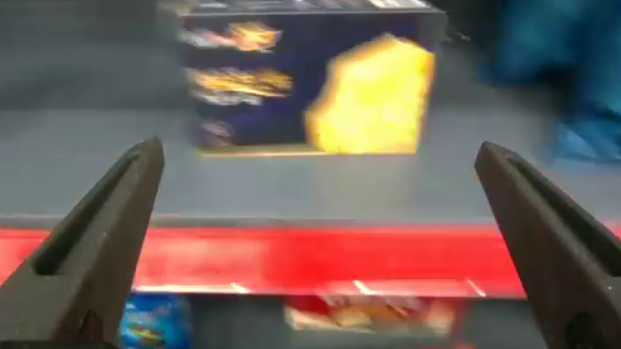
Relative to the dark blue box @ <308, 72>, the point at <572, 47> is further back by 0.08 metres.
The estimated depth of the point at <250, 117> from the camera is 0.30 metres.
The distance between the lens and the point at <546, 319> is 0.09 metres.
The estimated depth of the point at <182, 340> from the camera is 0.56 metres.
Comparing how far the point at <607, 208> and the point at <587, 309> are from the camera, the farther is the point at <607, 208>.
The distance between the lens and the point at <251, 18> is 0.26 metres.
